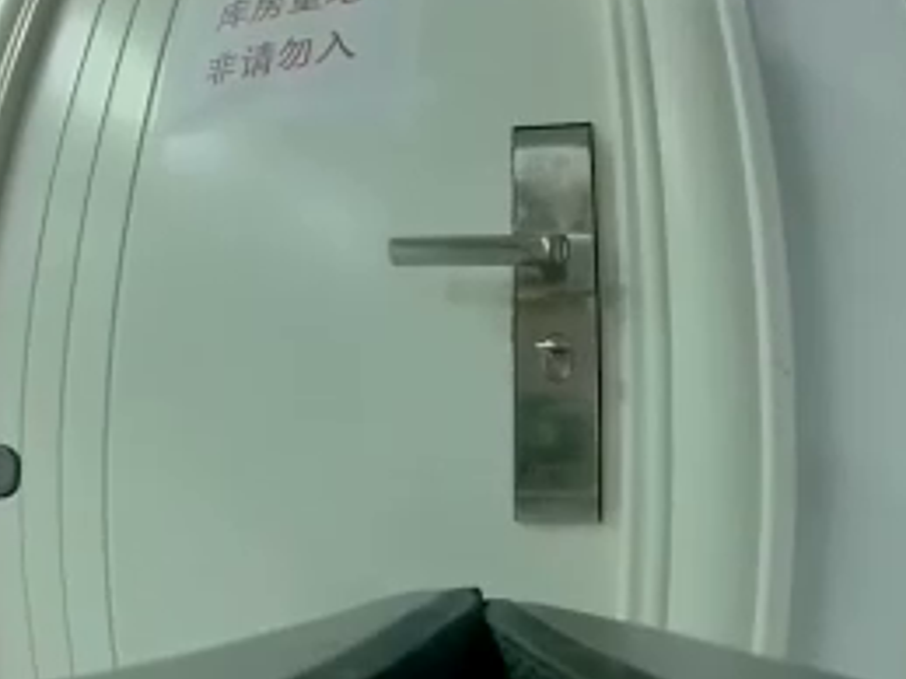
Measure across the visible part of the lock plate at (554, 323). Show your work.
Physical size ≈ 34.4 cm
Edge pixels: (554, 124), (559, 523)
Size in the image = √((559 − 554)² + (523 − 124)²) = 399 px
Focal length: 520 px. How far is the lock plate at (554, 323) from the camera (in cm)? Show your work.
Depth = focal length × physical size / size in the image = 520 × 34.4 / 399 = 44.8 cm
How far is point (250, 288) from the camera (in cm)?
47.8
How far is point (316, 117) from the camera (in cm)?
49.5
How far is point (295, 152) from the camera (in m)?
0.493
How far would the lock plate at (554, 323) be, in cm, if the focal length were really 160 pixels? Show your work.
Depth = focal length × physical size / size in the image = 160 × 34.4 / 399 = 13.8 cm
